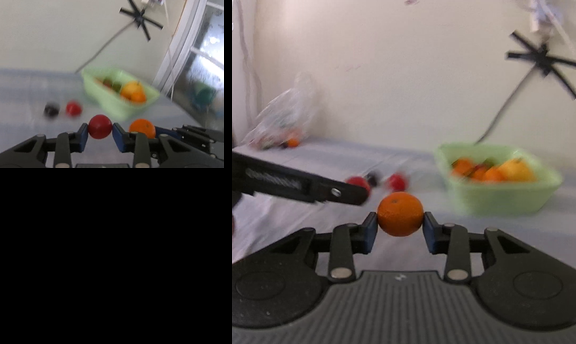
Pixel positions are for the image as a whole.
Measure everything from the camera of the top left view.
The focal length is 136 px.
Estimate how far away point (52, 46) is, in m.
0.368
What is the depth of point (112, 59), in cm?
49.0
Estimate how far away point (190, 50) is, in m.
0.530
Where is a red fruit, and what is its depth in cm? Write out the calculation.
Pixel: (100, 127)
Edge pixels: (100, 114), (100, 139)
Size in pixels = 139 - 114 = 25 px
Physical size ≈ 2.9 cm
Distance from the camera = focal length * physical size / size in pixels = 136 * 2.9 / 25 = 15.8 cm
